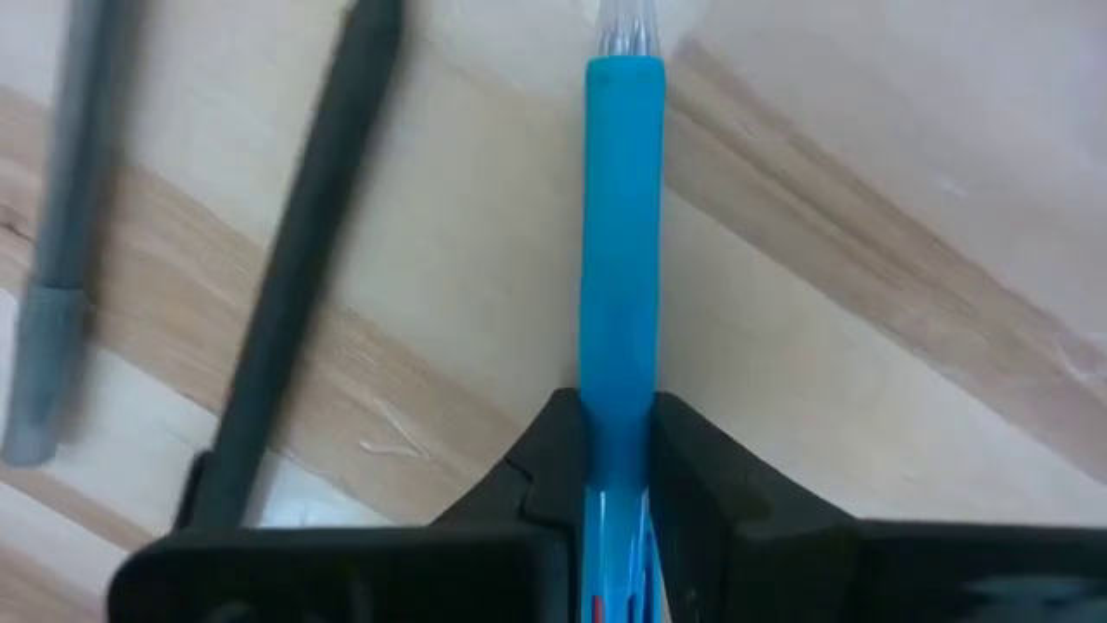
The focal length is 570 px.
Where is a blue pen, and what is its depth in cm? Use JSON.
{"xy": [621, 225], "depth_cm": 9.3}
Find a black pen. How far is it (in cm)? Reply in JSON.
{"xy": [284, 296], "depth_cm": 10.2}
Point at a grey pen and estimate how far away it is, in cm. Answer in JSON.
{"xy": [51, 260], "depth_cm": 10.6}
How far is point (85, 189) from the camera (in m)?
0.10
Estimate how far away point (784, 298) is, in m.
0.10
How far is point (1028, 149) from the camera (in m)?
0.09
